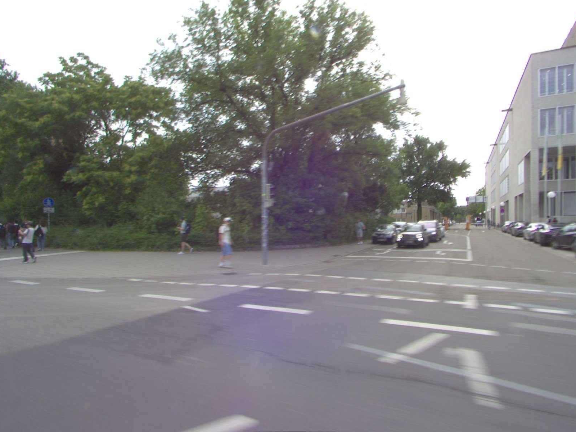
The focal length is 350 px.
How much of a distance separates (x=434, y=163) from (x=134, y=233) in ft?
192

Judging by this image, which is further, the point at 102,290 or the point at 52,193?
the point at 52,193

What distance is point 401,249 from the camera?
22.2 m

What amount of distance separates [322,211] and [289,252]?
16.3ft

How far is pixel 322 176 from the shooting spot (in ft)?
77.7

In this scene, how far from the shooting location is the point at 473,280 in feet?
32.7

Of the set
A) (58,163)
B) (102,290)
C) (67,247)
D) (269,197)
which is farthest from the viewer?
(58,163)

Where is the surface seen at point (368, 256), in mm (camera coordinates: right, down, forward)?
(4212, 2004, 18315)

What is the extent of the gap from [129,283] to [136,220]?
1073cm

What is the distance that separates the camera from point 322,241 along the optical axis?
23.4m

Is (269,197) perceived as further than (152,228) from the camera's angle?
No

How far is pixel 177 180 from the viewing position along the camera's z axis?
25198 mm

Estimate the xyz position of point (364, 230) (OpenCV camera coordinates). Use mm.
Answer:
(5748, 1069, 26357)

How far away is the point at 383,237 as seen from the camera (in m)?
26.4

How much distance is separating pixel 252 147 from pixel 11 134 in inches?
601

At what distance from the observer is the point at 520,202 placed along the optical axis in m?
48.3

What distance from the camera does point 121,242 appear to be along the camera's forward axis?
62.6ft

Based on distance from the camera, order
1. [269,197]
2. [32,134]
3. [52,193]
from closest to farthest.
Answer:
[269,197] → [32,134] → [52,193]

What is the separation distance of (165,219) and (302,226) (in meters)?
8.09

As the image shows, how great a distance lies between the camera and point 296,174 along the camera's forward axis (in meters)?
23.5

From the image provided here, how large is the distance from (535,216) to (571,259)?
86.0 feet

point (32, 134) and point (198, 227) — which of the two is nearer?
point (198, 227)

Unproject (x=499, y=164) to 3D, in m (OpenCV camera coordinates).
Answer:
(44.07, -10.31, 73.24)
